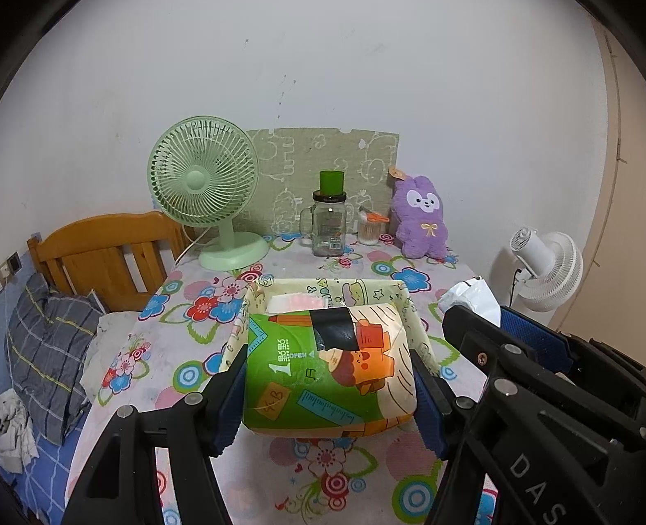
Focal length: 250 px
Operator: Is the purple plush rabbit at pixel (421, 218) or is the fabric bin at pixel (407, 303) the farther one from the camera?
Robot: purple plush rabbit
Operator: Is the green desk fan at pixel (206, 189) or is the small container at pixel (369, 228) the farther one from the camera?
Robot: small container
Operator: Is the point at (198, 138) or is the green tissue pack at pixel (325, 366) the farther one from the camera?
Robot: point at (198, 138)
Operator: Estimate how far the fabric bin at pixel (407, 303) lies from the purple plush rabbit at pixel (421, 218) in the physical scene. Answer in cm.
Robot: 34.3
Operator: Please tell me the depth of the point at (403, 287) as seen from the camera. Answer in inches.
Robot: 11.9
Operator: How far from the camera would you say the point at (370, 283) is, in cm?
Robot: 31.2
